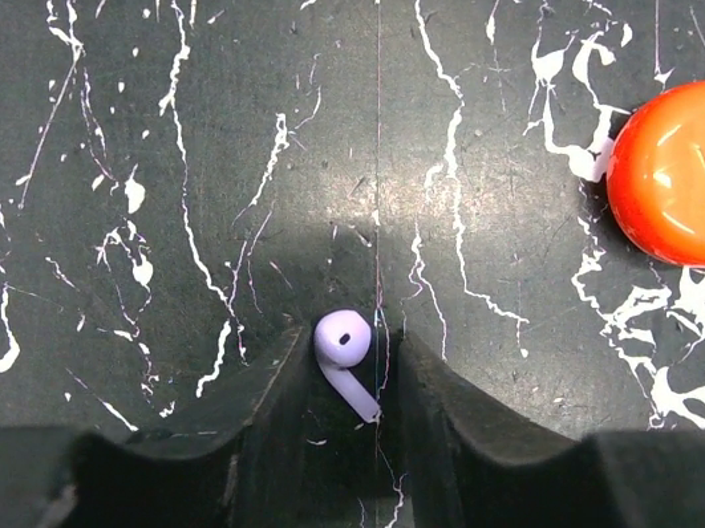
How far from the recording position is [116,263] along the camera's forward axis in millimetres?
150

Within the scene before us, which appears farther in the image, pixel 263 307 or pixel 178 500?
pixel 263 307

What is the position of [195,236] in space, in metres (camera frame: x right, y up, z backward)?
(-0.045, 0.008, -0.150)

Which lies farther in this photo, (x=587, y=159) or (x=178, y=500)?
(x=587, y=159)

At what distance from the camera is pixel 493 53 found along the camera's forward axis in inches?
5.89

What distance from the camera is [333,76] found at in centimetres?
15.0

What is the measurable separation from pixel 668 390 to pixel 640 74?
0.308ft

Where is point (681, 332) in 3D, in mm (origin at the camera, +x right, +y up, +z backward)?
(98, -20, -152)

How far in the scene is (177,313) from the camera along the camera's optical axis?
0.151 m

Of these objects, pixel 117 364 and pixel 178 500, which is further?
pixel 117 364

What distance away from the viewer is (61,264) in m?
0.150

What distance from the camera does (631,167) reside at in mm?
134

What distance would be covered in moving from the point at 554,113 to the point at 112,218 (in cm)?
13.1

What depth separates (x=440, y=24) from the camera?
0.490 feet

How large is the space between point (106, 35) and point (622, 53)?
0.148 metres

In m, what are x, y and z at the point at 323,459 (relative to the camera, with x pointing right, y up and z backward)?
(-0.009, -0.058, -0.153)

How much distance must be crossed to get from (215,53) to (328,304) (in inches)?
3.08

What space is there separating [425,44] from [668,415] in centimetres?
13.2

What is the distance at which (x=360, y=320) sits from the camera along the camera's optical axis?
14.5 cm

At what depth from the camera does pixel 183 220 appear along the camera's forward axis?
0.493 feet

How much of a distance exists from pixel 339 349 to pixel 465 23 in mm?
99
